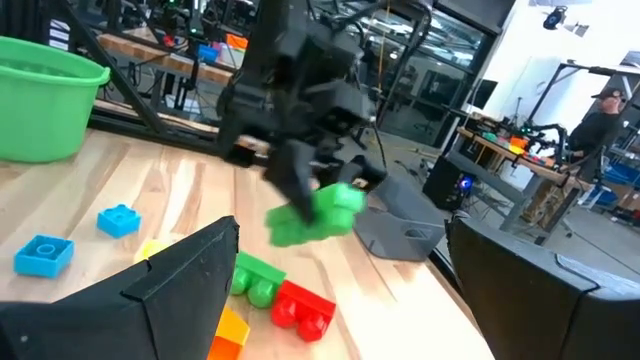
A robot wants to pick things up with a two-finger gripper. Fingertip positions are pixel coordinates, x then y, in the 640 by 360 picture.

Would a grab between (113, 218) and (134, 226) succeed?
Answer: No

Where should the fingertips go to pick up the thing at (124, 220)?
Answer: [[91, 218], [145, 231]]

